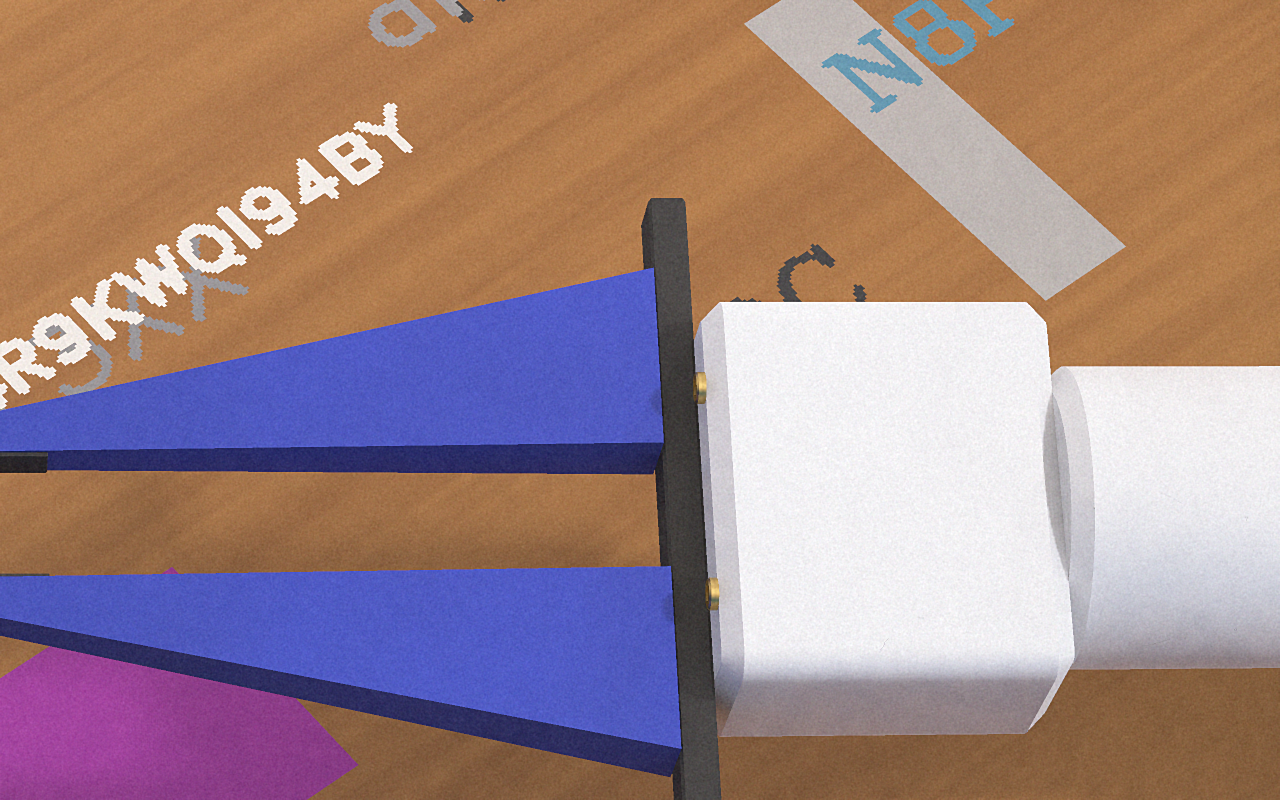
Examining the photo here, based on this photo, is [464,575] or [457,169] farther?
[457,169]

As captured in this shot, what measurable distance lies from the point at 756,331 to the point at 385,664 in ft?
0.26

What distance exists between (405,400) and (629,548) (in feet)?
0.35

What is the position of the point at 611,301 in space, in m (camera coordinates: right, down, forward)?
(-0.004, -0.015, 0.877)

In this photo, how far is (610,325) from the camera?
0.88 metres

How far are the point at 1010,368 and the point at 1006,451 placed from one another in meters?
0.01

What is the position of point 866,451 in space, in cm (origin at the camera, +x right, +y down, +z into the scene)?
(3.5, 0.8, 86.2)

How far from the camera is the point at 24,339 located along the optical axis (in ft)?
3.25

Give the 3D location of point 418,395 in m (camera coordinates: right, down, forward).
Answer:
(-0.034, -0.001, 0.868)

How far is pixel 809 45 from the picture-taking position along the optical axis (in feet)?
3.38

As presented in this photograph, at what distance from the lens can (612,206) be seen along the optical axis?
1009 mm

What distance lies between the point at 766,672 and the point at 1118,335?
16.6 cm

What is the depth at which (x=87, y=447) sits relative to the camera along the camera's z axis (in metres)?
0.86

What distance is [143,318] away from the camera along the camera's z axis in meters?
0.99

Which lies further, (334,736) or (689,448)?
(334,736)

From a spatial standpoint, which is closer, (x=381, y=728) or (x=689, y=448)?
(x=689, y=448)

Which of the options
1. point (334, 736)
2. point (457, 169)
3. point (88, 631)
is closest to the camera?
point (88, 631)

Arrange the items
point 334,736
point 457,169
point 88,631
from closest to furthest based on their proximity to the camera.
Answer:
point 88,631 → point 334,736 → point 457,169

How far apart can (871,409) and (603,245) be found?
0.15 m

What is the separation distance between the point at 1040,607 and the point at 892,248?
0.524ft

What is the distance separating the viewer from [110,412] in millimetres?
862

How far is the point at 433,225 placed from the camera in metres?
1.01

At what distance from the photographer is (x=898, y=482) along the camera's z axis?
860 mm
